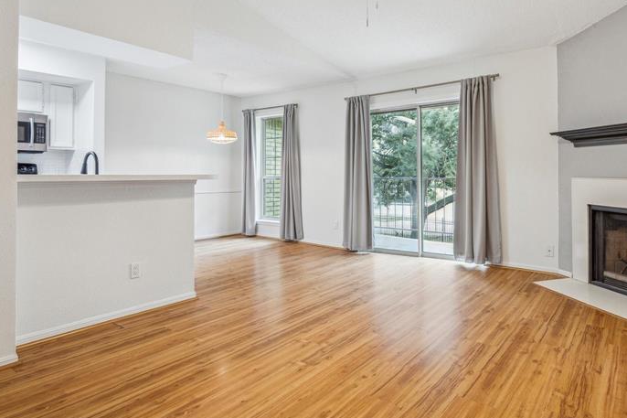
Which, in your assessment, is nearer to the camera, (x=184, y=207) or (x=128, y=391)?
(x=128, y=391)

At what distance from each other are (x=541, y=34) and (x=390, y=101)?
2.14 meters

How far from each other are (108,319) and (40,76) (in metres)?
3.21

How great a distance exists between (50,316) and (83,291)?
243 millimetres

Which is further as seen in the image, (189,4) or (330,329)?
(189,4)

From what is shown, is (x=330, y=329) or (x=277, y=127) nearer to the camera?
(x=330, y=329)

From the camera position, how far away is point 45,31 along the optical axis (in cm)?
302

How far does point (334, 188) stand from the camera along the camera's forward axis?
20.4 ft

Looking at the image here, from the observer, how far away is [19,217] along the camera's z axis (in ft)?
8.94

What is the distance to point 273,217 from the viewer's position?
24.4 feet

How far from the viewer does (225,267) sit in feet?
16.3

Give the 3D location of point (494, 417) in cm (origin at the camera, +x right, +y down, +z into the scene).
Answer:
(86, 98, 183)

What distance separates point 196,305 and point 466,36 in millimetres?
3966

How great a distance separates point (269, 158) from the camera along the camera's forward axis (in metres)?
7.48

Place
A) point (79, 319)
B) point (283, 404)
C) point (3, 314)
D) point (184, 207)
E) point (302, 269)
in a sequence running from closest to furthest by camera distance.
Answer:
point (283, 404)
point (3, 314)
point (79, 319)
point (184, 207)
point (302, 269)

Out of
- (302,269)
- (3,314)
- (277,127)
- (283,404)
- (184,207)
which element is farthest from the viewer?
(277,127)

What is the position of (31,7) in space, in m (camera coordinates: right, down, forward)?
(-2.00, -1.45, 2.75)

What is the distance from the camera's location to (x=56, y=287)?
9.63 feet

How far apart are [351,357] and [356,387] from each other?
1.14ft

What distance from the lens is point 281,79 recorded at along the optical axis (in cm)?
598

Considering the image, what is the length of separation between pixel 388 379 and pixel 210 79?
5416 mm

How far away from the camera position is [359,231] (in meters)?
5.74

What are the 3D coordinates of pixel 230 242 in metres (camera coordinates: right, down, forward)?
(-1.39, 0.55, 6.79)
